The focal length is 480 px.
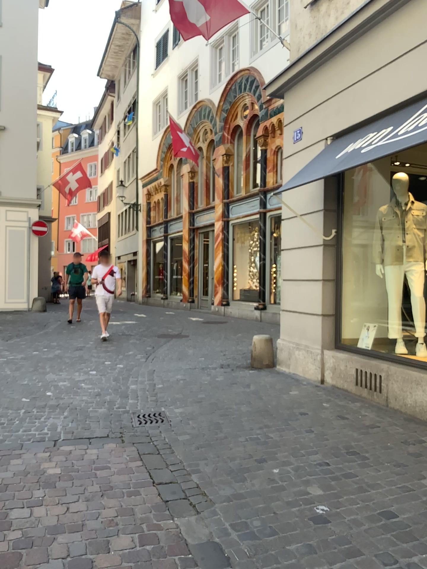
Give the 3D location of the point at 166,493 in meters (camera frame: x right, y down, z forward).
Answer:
(-0.28, 1.26, 2.86)

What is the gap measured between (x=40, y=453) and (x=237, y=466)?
4.55ft

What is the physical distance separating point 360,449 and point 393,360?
1254 mm

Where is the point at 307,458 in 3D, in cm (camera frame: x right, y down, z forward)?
(64, 122, 334)

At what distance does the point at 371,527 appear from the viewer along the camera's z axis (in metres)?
2.46

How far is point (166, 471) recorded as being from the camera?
3.18 metres

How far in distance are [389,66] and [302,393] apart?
3275 mm

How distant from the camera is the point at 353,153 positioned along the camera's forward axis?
423 centimetres

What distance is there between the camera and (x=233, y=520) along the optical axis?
2.55 metres

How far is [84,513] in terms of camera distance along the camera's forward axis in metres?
2.57

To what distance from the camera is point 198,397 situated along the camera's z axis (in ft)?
16.0

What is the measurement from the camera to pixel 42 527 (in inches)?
95.4

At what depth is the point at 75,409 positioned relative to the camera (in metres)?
4.48

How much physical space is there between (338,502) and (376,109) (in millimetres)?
3568

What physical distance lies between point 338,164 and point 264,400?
2352mm

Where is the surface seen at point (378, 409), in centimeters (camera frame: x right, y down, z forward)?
(150, 116, 439)

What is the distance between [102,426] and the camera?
4.02 m
